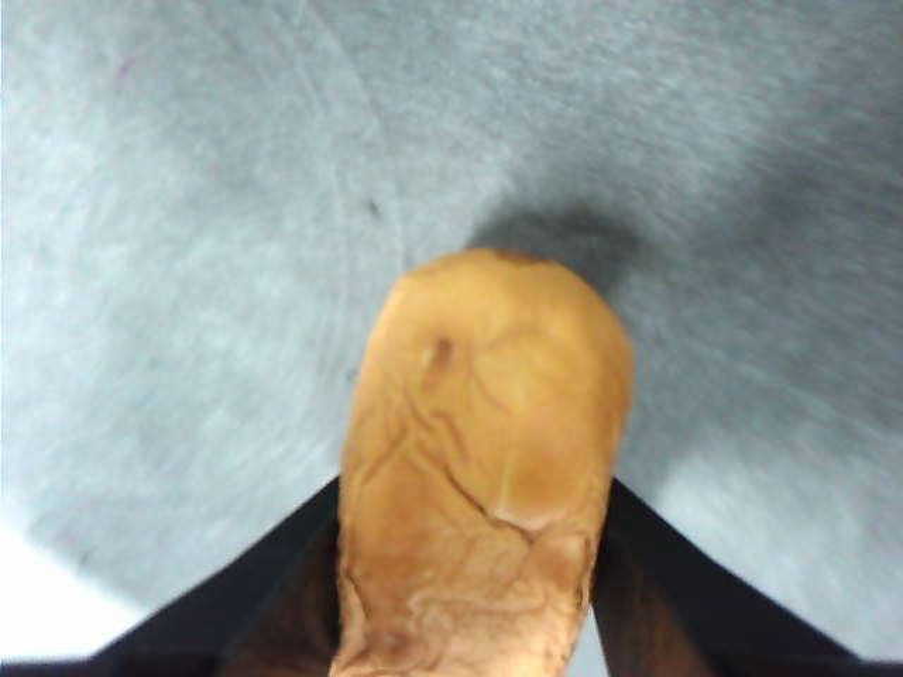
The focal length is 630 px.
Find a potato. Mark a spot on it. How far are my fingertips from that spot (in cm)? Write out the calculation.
Where the fingertips would meet: pixel (467, 489), depth ≈ 12.3 cm
Potato: pixel (490, 408), depth ≈ 9.1 cm
Ahead = object depth - fingertip depth = 9.1 - 12.3 = -3.2 cm
Right of the fingertips ≈ 0.3 cm
Down from the fingertips ≈ -1.9 cm
Total distance = sqrt(ahead^2 + right^2 + down^2) = sqrt((-3.2)^2 + 0.3^2 + (-1.9)^2) = 3.7 cm
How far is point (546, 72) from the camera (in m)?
0.12
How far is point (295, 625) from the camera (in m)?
0.09
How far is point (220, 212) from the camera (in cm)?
15.0
